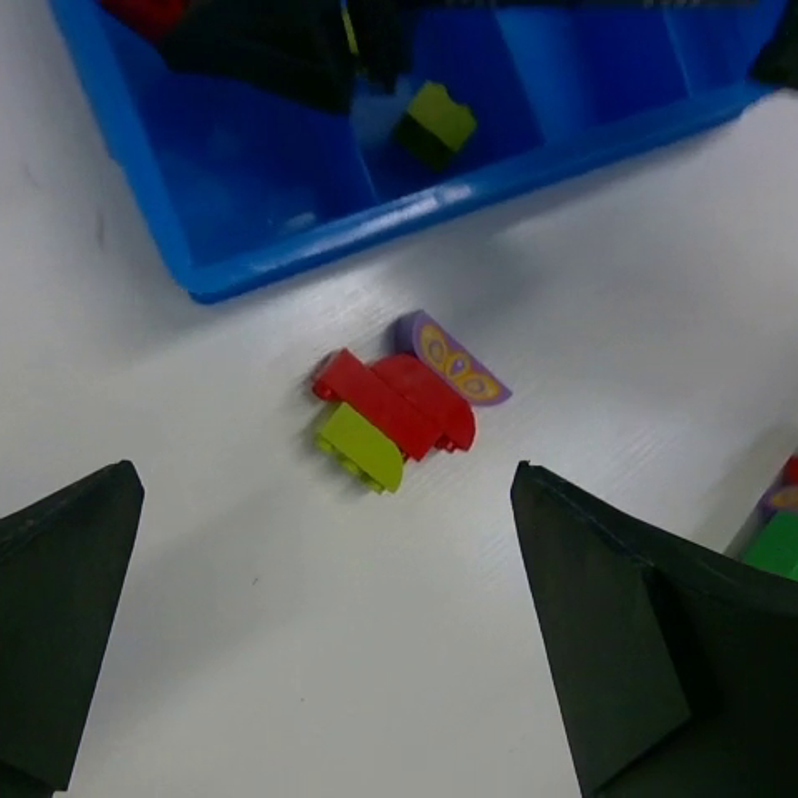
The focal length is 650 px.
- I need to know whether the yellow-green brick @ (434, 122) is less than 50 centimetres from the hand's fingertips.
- yes
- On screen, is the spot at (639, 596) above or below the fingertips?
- below
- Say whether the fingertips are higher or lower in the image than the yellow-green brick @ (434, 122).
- lower
